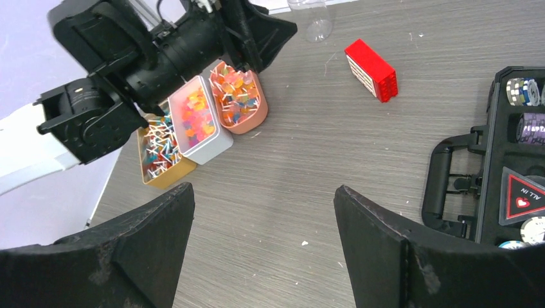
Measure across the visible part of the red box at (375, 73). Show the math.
Real span ≈ 11.6 cm
Edges: (349, 46), (396, 95)
Span in the image = sqrt((396 - 349)^2 + (95 - 46)^2) = 68 px
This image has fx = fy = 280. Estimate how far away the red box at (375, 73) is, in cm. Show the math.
Depth = focal length * real span / span in the image = 280 * 11.6 / 68 = 47.8 cm
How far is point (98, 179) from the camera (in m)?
0.756
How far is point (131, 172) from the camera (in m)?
0.724
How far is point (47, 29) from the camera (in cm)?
66.5
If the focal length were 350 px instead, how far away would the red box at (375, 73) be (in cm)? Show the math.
Depth = focal length * real span / span in the image = 350 * 11.6 / 68 = 59.7 cm
